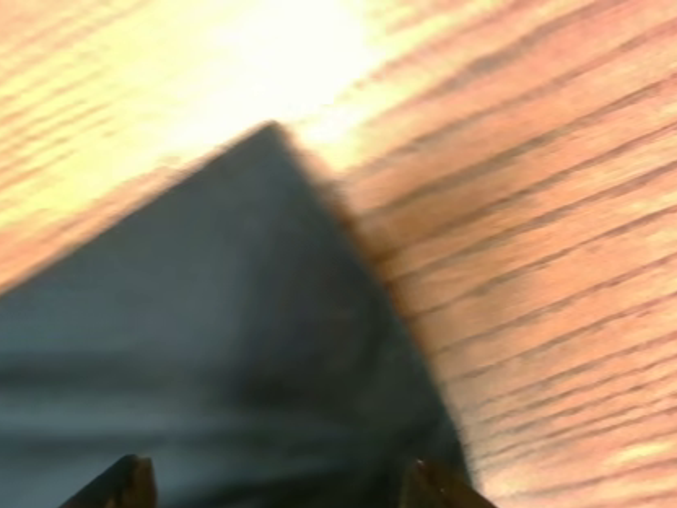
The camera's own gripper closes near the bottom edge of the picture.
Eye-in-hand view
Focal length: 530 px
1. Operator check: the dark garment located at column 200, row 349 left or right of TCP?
Left
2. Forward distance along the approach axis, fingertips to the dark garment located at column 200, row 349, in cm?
Approximately 6.0 cm
